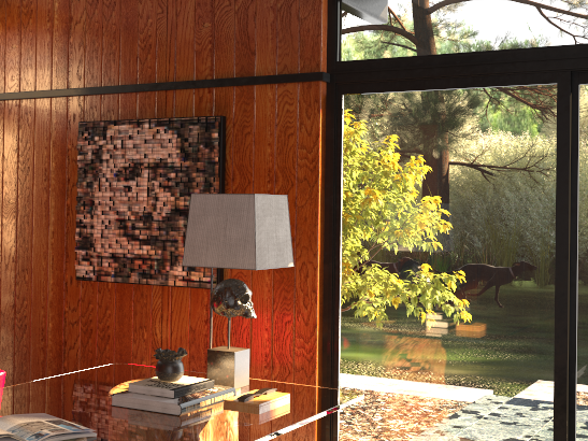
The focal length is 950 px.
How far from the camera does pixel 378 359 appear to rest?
14.9 ft

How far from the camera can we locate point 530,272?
425 cm

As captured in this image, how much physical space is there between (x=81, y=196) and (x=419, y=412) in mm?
2104

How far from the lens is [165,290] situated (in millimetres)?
4961

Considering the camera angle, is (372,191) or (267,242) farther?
(372,191)

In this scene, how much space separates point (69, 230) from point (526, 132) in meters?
2.50

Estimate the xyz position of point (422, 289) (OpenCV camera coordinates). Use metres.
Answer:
(0.58, 0.32, 4.45)

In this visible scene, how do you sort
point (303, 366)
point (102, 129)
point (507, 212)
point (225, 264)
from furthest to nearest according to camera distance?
point (102, 129), point (303, 366), point (507, 212), point (225, 264)

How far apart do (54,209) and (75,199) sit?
0.54ft

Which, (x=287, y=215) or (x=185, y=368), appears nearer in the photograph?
(x=287, y=215)

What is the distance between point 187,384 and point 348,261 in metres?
1.51

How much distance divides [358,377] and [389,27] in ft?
5.42

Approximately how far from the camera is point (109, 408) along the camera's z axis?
3.17 metres

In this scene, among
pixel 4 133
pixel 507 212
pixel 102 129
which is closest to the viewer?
pixel 507 212

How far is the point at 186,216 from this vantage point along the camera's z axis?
484 cm

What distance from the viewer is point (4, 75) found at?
214 inches

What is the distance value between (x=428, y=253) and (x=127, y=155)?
1659mm

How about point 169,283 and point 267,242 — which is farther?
point 169,283

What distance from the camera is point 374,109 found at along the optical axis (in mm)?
4548

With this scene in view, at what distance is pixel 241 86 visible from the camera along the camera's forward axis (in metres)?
4.76

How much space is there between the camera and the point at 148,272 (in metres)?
4.92

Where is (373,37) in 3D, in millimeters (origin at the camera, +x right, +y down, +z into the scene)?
(373, -867, 4548)

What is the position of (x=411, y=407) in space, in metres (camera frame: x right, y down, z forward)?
(0.53, 0.85, 4.48)
